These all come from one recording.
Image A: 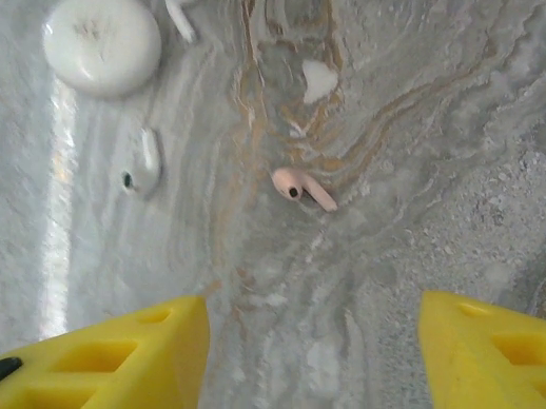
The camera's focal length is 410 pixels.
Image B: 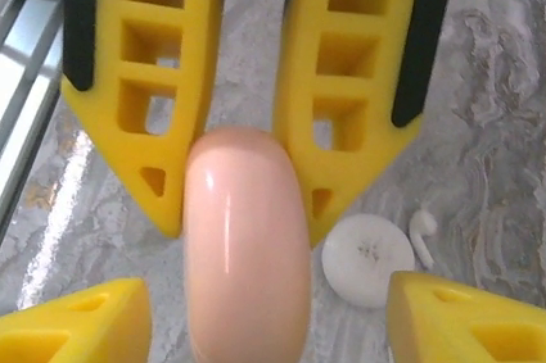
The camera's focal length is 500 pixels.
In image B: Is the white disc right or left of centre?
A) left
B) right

B

